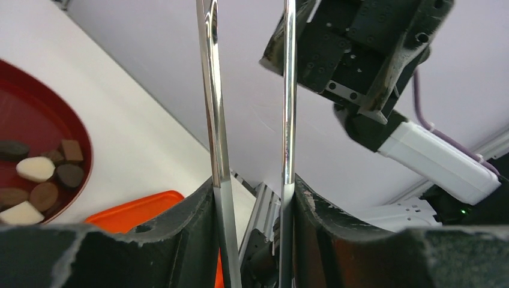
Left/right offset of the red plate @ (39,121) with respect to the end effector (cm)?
31.3 cm left, roughly.
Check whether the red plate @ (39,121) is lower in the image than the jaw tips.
No.
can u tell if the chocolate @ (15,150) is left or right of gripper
left
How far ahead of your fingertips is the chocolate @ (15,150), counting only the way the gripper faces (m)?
0.112 m from the fingertips.
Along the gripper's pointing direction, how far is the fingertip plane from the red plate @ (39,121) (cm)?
Around 18.4 cm forward.
